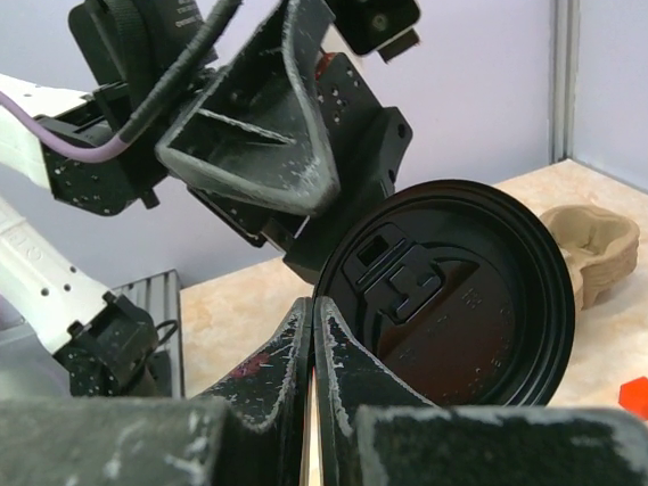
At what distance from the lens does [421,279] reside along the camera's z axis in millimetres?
177

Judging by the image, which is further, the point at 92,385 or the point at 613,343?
the point at 613,343

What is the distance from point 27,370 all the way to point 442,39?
0.778m

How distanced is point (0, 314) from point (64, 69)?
1.263 feet

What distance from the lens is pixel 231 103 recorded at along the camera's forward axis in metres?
0.202

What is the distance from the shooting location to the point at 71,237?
0.758m

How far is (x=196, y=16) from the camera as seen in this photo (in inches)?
10.53

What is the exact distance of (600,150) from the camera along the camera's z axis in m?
0.827

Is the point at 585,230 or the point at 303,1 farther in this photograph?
the point at 585,230

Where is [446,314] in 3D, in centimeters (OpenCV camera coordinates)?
(4.5, 2.6, 17.8)

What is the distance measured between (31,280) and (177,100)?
277 mm

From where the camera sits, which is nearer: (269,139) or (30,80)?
(269,139)

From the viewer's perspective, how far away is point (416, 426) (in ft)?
0.109

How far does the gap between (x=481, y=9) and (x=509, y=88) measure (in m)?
0.144

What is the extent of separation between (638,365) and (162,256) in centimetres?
67.4

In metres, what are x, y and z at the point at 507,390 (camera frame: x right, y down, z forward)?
(0.066, 0.054, 0.177)

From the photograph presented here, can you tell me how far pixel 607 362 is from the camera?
1.599ft

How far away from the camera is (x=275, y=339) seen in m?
0.109

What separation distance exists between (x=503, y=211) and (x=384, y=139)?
9.0 centimetres

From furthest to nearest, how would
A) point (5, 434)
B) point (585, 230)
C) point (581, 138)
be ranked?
point (581, 138)
point (585, 230)
point (5, 434)

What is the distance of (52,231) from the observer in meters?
0.747

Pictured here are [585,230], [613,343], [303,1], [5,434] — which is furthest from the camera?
[585,230]

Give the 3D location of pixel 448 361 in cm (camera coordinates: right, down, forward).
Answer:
(4.5, 4.3, 17.8)
